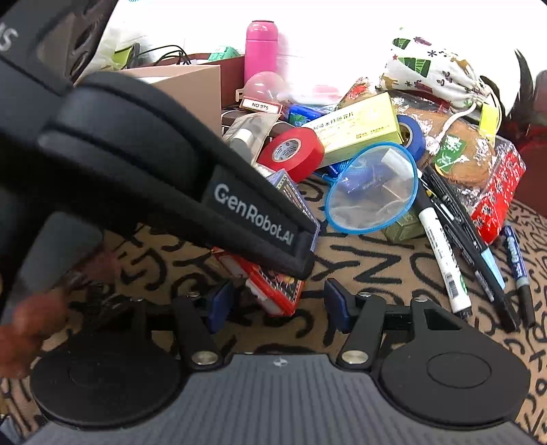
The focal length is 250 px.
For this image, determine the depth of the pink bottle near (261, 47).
about 41.5 centimetres

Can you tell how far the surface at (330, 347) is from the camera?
about 14.1 centimetres

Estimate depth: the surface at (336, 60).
about 40.8 centimetres

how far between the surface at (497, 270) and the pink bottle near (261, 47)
about 51.2 centimetres

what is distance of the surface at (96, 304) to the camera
about 14.7 centimetres

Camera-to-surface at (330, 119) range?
about 28.7 centimetres

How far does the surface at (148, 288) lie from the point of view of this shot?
about 16.6 centimetres

